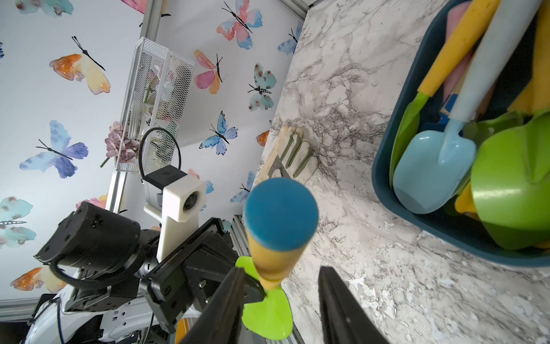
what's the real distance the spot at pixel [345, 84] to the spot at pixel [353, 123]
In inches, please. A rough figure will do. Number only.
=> 4
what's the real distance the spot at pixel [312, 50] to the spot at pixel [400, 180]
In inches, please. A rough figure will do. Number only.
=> 17
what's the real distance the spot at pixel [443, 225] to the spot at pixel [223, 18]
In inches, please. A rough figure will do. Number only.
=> 27
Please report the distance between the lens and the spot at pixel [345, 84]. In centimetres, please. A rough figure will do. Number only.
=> 41
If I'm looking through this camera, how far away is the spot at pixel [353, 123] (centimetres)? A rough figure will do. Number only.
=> 38
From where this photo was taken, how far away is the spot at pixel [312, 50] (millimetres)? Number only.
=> 540
